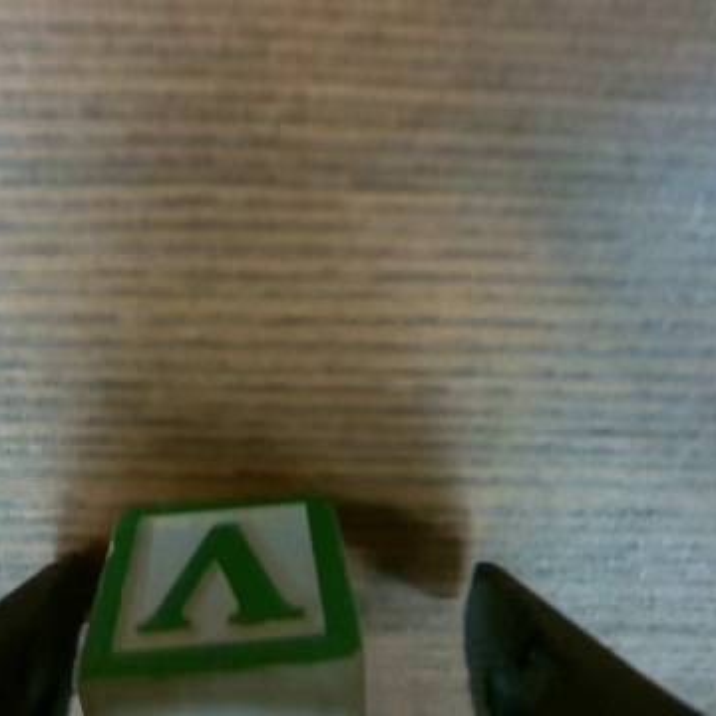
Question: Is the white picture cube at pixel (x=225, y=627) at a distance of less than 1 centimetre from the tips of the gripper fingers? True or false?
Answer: False.

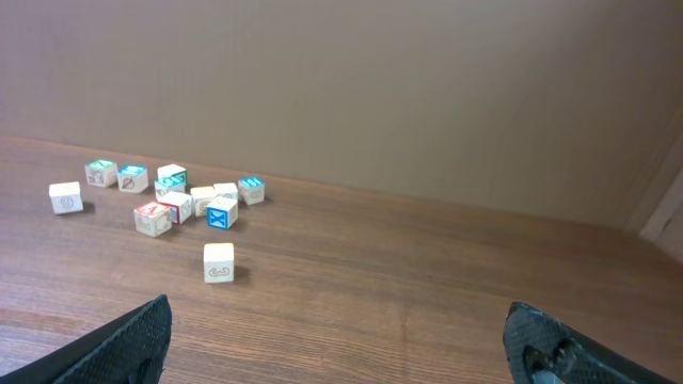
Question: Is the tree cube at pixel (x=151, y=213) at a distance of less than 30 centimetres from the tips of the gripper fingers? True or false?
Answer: False.

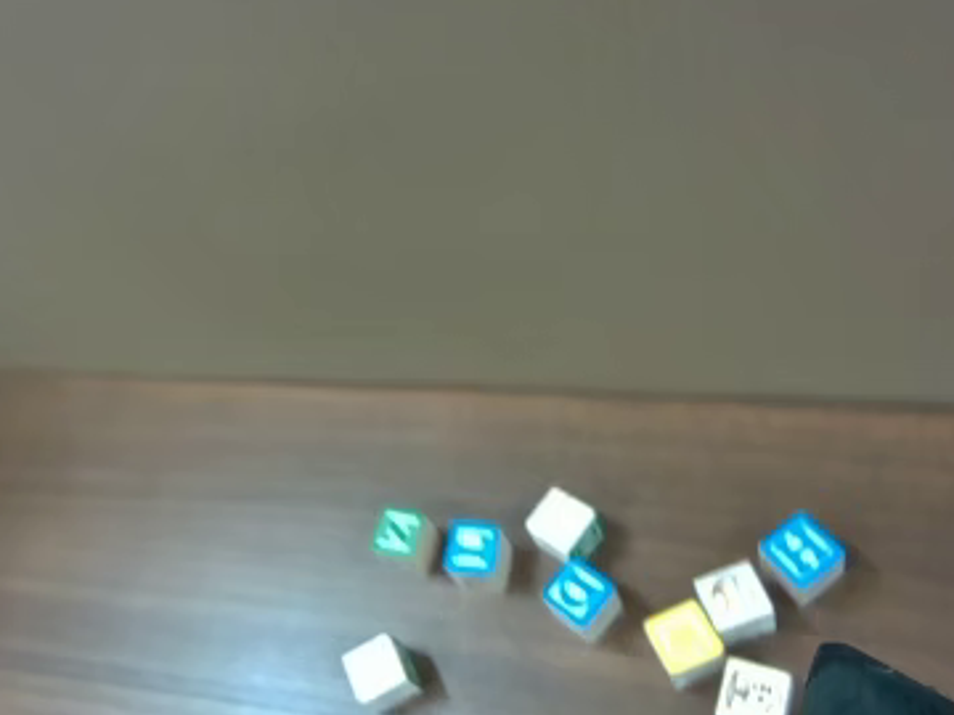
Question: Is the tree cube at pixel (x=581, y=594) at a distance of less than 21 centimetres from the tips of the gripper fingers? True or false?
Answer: False.

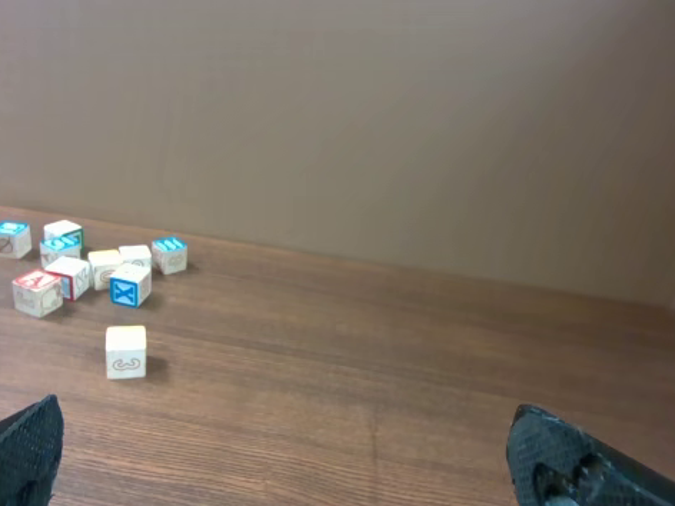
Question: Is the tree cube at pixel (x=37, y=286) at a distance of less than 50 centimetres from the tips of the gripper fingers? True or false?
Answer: True.

